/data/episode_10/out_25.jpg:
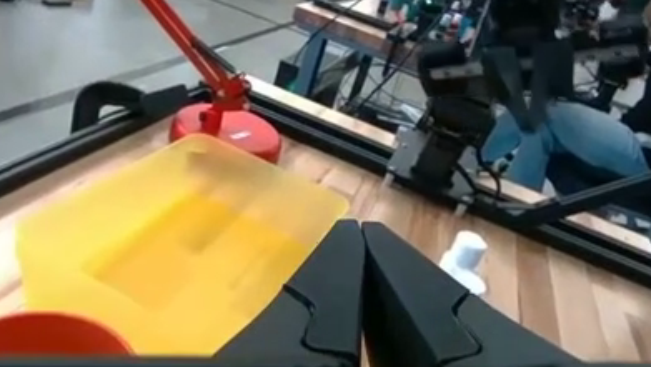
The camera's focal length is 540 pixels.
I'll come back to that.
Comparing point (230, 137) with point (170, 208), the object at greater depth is point (230, 137).
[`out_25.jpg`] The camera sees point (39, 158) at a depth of 53.4 cm.
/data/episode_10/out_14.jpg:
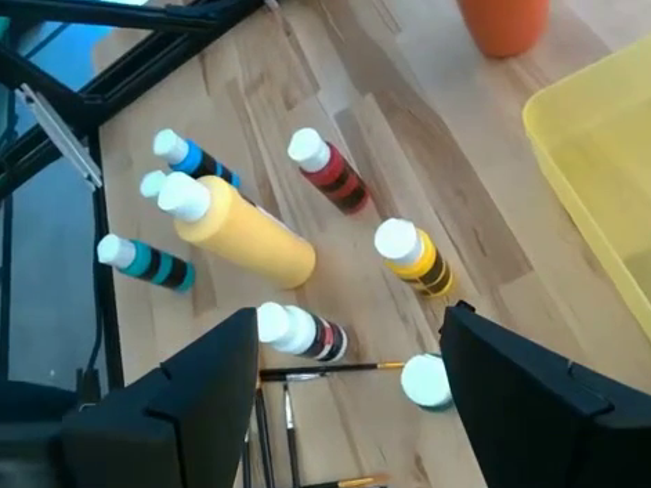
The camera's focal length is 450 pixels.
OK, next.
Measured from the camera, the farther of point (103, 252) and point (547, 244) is point (103, 252).
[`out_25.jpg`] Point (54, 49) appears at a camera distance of 296.3 cm.
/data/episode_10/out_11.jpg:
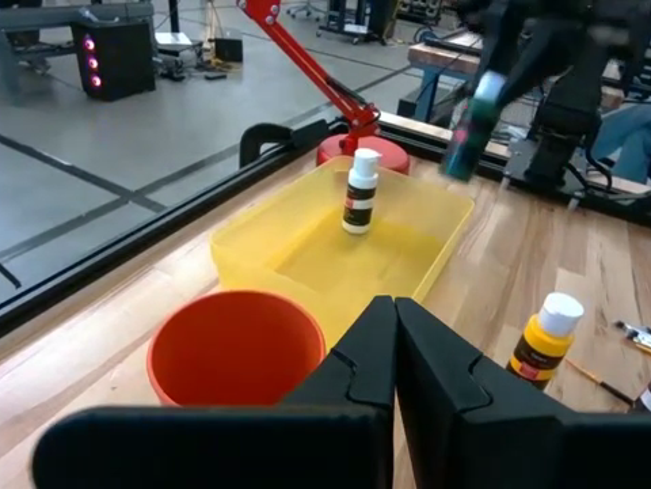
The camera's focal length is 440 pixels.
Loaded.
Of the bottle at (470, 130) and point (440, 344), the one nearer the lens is point (440, 344).
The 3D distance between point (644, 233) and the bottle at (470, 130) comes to 41.1 cm.
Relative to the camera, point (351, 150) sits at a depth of 66.9 cm.
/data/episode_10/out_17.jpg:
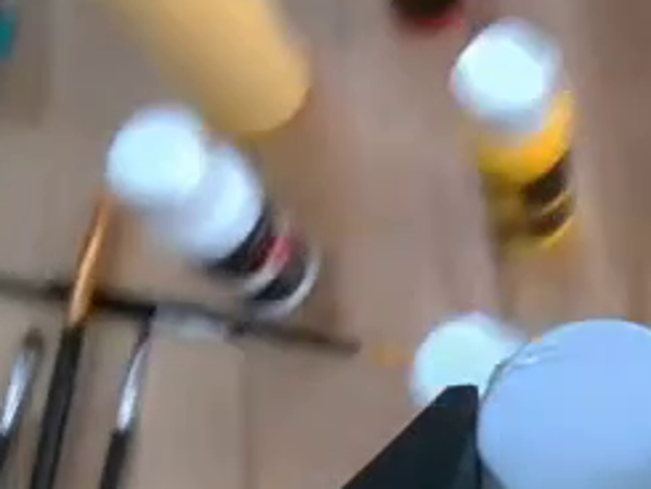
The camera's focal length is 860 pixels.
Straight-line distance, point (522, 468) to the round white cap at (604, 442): 0.9 cm.
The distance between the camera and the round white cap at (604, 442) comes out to 8.4 cm.
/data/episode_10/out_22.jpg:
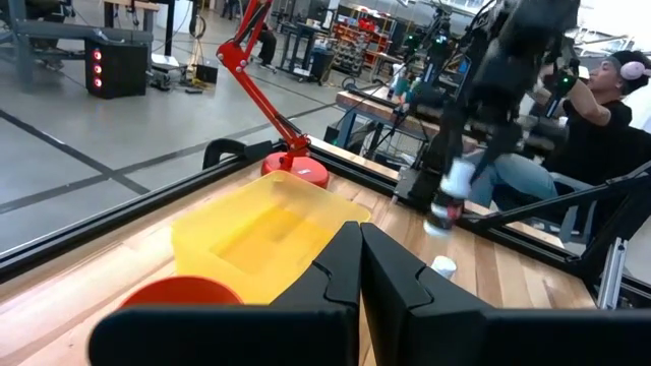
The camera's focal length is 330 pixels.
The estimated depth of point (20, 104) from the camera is 242.5 cm.
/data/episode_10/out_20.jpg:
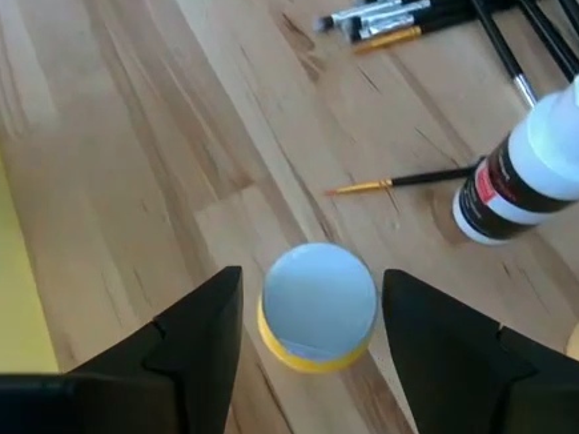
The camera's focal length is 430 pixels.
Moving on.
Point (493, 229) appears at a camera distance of 18.4 cm.
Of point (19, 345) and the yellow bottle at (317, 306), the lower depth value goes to the yellow bottle at (317, 306).
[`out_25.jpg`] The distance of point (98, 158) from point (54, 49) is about 279.1 cm.
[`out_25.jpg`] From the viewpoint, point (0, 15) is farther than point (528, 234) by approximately 236.9 cm.
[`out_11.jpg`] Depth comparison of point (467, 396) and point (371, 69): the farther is point (371, 69).
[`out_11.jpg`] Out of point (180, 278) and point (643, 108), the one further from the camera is point (643, 108).
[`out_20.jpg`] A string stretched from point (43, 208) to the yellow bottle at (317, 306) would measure 17.9 cm.
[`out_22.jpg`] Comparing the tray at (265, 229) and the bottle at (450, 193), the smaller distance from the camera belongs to the bottle.
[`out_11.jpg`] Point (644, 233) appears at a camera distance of 61.4 cm.
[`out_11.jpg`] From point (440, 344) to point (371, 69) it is 480.2 cm.
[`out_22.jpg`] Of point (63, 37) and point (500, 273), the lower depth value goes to point (500, 273).
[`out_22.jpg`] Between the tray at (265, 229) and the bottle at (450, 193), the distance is 28.8 cm.
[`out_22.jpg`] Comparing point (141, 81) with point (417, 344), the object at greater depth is point (141, 81).
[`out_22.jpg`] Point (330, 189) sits 72.7 cm from the camera.
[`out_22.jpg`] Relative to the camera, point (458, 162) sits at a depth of 40.1 cm.
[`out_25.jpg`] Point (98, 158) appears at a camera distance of 59.4 cm.
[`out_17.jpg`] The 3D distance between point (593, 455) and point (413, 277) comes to 24.3 cm.
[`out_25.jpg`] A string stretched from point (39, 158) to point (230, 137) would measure 22.5 cm.
